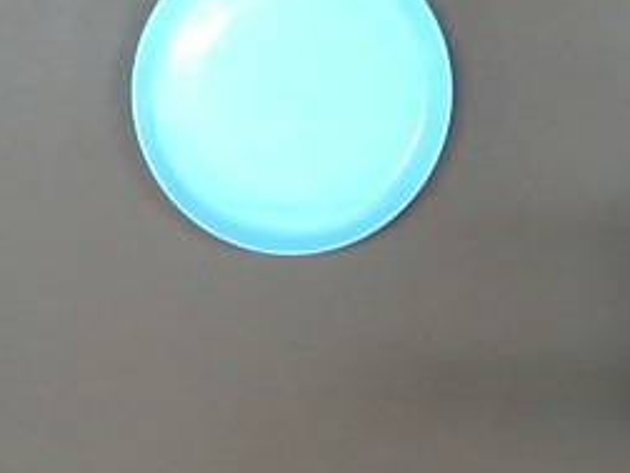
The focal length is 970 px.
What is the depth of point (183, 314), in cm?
60.6
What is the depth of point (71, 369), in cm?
61.5
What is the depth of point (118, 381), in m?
0.616
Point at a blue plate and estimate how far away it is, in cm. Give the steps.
Position in the image: (291, 68)
Edge pixels: (133, 92), (451, 92)
Span in pixels = 451 − 133 = 318 px
Actual span ≈ 18.4 cm
Distance = focal length × actual span / span in pixels = 970 × 18.4 / 318 = 56.1 cm
